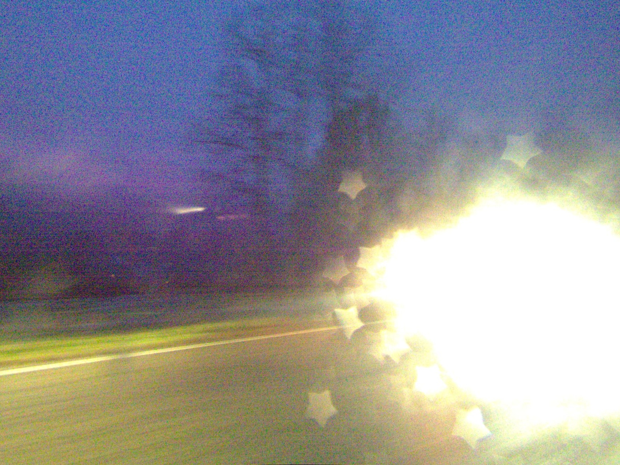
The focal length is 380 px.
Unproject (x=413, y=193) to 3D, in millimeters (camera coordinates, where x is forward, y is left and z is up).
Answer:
(16913, -4559, 1649)

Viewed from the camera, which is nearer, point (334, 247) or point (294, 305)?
point (294, 305)

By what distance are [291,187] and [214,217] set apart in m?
4.55

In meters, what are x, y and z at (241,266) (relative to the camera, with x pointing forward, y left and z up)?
(16.59, 2.97, -1.44)

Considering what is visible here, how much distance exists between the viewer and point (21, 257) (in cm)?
1457

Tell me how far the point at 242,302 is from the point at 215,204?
9.88 m

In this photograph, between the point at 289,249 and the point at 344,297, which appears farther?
the point at 289,249

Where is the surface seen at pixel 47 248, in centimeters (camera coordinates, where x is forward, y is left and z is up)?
(1536, 1069, -64)

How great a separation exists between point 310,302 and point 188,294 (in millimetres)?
4716

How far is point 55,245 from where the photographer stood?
574 inches

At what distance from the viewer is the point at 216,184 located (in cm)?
1612

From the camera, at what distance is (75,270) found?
15.3 m

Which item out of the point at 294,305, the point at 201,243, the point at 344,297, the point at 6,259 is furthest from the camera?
the point at 201,243

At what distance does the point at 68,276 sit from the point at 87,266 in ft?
6.53

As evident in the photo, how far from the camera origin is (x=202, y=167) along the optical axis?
58.0ft

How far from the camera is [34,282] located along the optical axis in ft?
47.3

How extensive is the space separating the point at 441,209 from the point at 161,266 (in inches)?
1747

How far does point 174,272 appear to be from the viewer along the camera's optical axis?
16610 millimetres

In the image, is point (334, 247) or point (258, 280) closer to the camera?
point (258, 280)

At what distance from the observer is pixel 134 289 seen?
1497cm

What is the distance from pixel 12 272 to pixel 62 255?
164 cm

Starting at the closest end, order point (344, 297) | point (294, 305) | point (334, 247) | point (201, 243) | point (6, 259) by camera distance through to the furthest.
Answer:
point (294, 305)
point (344, 297)
point (6, 259)
point (201, 243)
point (334, 247)

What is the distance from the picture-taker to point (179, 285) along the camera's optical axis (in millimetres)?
15578
